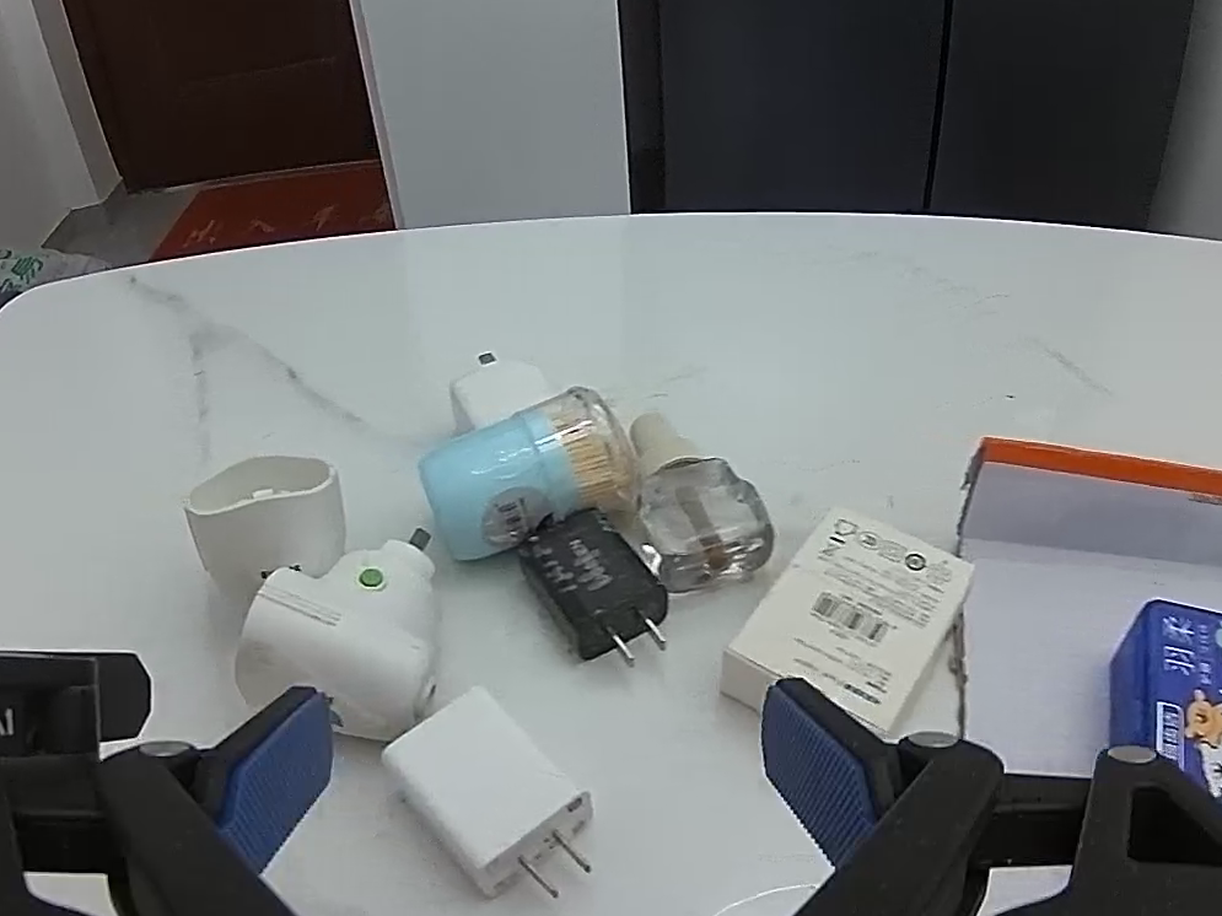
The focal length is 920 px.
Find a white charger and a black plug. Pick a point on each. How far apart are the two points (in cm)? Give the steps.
White charger: at (486, 787), depth: about 24.9 cm
Black plug: at (597, 585), depth: about 30.4 cm
Difference in the image plane: about 6.2 cm
Depth difference = 30.4 - 24.9 = 5.5 cm
Total distance = sqrt(difference in the image plane^2 + depth difference^2) = sqrt(6.2^2 + 5.5^2) = 8.3 cm
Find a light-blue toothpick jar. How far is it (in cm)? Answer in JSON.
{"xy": [523, 473], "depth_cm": 31.7}
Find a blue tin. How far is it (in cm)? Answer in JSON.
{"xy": [1205, 720], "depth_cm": 22.0}
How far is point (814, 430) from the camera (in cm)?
37.6
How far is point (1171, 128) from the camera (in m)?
1.153
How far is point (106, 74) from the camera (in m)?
2.031
